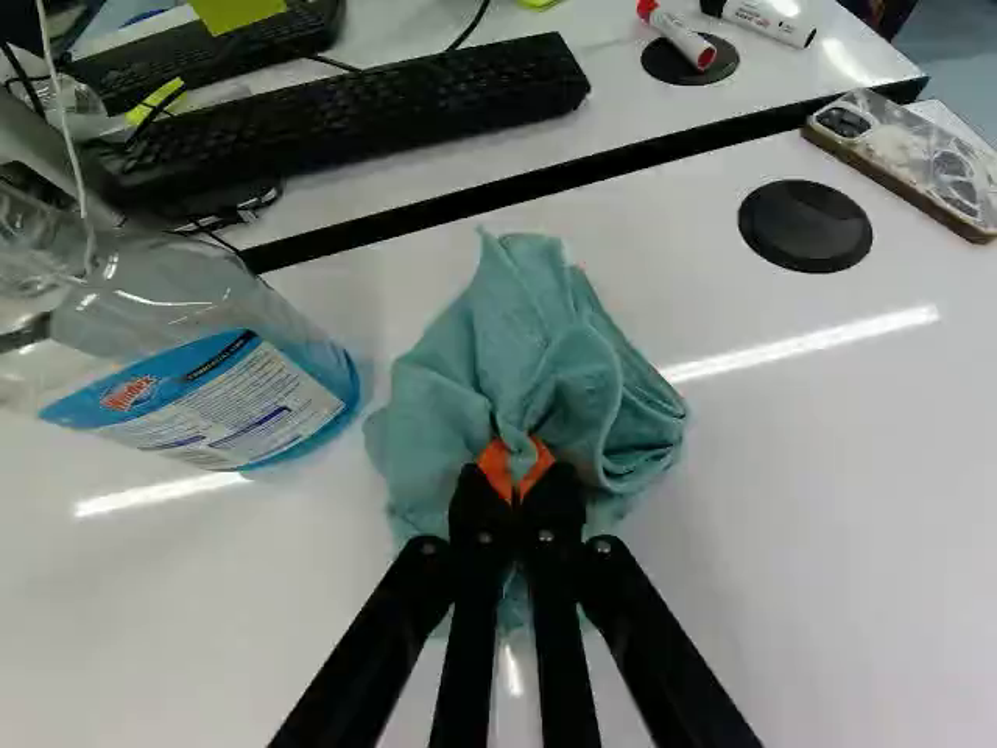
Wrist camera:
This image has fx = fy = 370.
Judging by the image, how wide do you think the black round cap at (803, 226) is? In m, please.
0.091 m
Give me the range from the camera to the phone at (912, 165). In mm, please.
269 mm
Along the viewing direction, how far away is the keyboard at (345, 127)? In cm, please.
32.3 cm
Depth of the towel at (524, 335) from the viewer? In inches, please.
6.2 in
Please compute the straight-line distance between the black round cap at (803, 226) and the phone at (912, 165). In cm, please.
10.4 cm
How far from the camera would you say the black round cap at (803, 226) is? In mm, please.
267 mm
